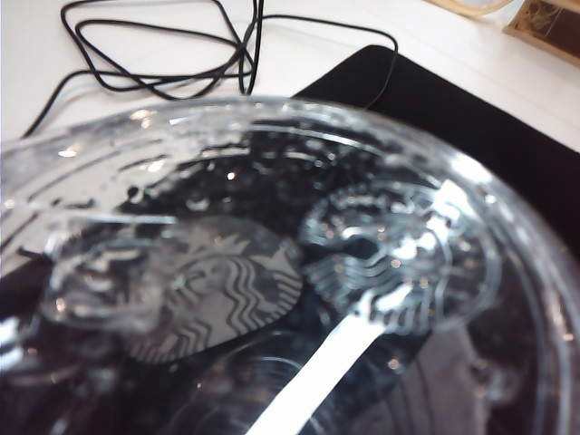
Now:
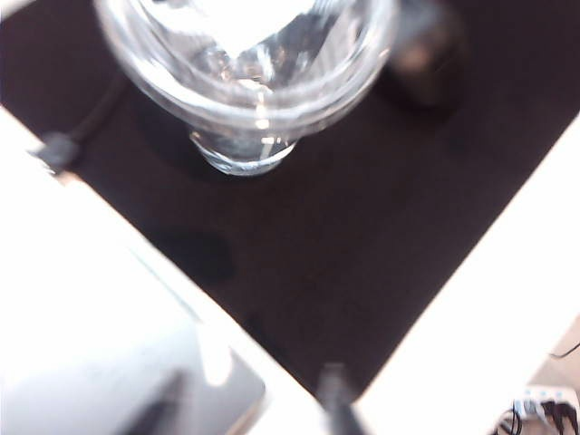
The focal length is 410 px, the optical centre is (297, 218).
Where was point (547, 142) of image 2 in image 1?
out of view
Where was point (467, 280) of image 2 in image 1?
out of view
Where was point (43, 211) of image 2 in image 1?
out of view
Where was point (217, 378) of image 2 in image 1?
out of view
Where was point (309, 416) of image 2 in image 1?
out of view
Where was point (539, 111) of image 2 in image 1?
out of view
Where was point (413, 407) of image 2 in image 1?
out of view
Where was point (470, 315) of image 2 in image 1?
out of view
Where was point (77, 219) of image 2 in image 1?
out of view
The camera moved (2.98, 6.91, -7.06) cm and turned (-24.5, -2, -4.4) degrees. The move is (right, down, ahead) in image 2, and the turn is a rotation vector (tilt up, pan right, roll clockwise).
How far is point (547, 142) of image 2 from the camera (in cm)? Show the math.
Match in image 1: out of view, so can't triangulate
Estimated depth ~ 27.6 cm
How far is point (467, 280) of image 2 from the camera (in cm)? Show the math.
Match in image 1: out of view, so can't triangulate
Estimated depth ~ 25.0 cm
